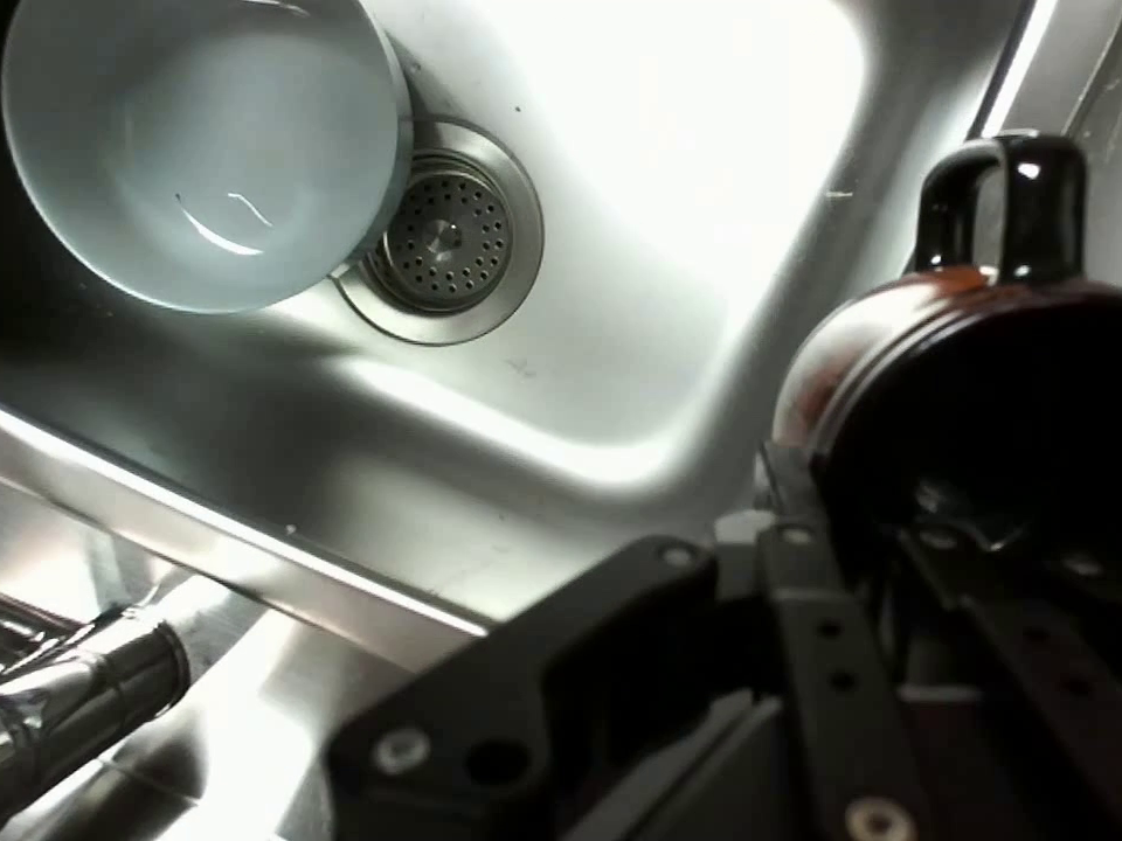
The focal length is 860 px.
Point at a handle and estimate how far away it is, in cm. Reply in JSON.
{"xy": [1037, 159], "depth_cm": 16.2}
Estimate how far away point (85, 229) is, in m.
0.406
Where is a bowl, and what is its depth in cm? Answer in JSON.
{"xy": [205, 112], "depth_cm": 43.7}
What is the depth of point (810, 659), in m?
0.093
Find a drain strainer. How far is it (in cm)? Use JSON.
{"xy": [449, 237], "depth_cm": 44.0}
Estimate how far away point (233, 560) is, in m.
0.330
